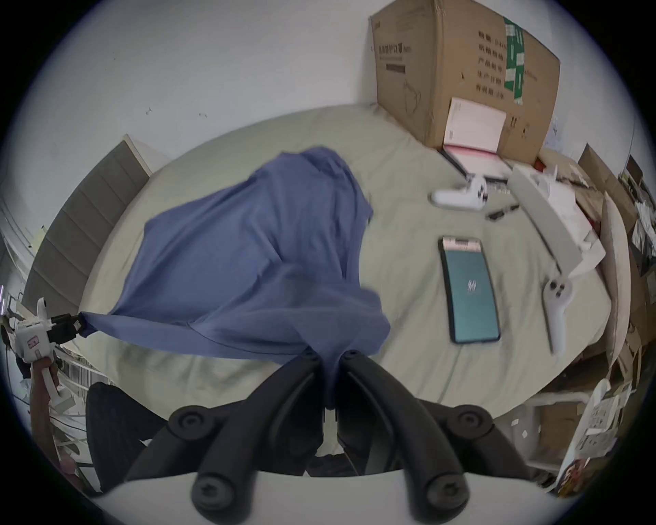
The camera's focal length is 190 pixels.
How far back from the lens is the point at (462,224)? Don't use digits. Two hundred eighty-six millimetres.
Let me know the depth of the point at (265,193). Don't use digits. Three hundred fifty-seven millimetres.
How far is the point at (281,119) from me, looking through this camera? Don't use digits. Seven hundred fifty-one millimetres.
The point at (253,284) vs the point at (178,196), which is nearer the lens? The point at (253,284).
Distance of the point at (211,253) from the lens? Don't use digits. Three hundred fourteen millimetres.
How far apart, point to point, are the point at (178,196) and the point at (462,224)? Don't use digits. Seven hundred eighty-three millimetres.
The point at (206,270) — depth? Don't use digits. Two hundred ninety-seven millimetres.
